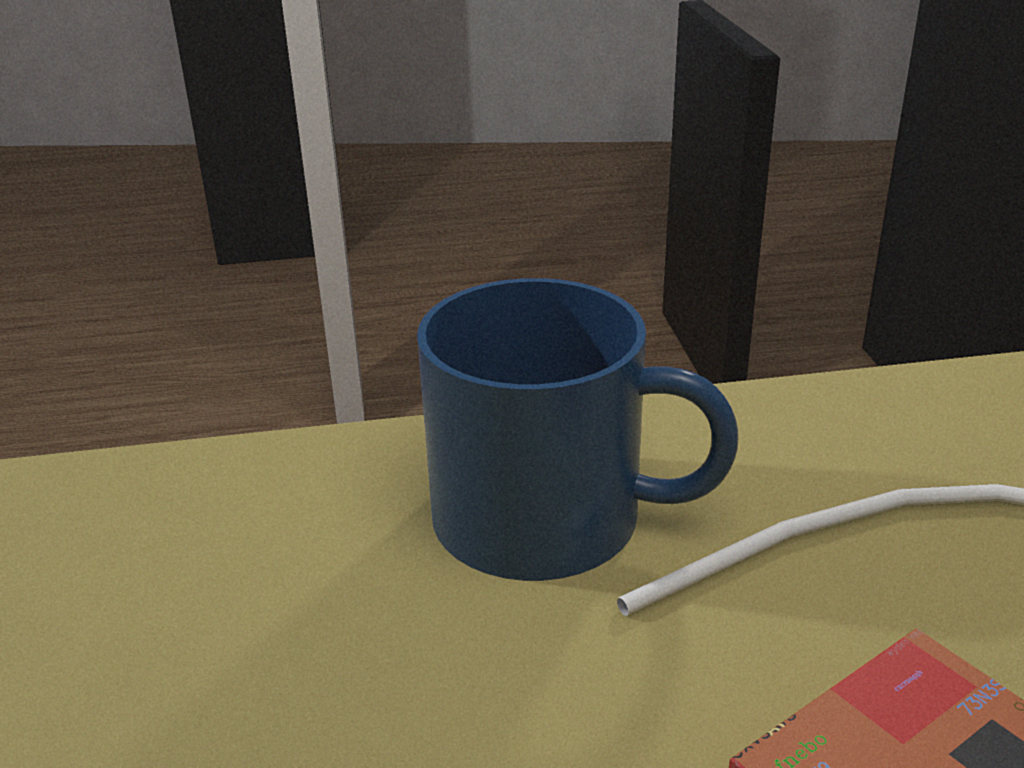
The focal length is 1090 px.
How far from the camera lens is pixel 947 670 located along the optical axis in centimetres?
33.1

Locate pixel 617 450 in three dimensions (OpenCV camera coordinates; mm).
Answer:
(38, 24, 396)

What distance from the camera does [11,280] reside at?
2355 millimetres

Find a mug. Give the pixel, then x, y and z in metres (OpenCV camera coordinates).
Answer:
(550, 442), at (0.013, 0.020, 0.378)

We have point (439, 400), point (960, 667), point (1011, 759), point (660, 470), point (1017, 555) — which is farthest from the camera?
point (660, 470)

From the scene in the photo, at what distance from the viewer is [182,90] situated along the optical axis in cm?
299.5

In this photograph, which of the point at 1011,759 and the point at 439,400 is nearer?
the point at 1011,759

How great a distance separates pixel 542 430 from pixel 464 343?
7.6 cm

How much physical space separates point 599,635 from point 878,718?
0.103 meters

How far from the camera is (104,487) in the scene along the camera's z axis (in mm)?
468

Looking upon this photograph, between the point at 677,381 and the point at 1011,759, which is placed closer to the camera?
the point at 1011,759

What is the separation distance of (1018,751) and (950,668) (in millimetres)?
32

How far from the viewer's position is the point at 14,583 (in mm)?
417

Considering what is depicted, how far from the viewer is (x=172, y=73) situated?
2.972 meters

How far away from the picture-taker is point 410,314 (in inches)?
85.72

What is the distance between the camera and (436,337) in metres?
0.419

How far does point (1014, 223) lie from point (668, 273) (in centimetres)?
60.1

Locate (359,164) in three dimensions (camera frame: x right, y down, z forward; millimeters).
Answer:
(-407, -586, 2908)
